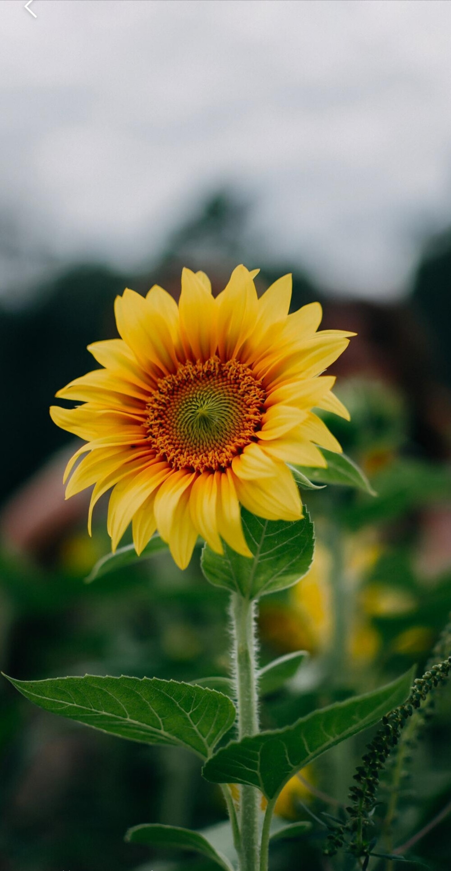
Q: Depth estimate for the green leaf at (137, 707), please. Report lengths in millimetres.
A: 446 millimetres.
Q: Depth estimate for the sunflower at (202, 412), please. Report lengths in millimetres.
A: 519 millimetres.
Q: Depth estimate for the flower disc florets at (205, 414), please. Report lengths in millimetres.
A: 517 millimetres.
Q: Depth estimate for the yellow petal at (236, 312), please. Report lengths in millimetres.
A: 487 millimetres.
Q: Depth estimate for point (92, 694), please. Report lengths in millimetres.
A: 442 millimetres.
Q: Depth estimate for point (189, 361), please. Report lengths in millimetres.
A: 518 millimetres.
